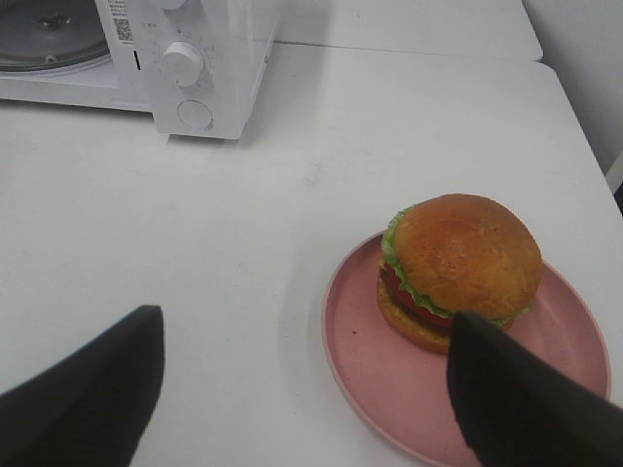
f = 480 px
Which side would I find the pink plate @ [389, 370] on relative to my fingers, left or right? right
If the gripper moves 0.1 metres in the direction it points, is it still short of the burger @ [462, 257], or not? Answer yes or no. yes
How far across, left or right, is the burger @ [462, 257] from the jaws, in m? 0.103 metres right
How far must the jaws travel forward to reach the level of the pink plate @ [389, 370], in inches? approx. 7.7 inches
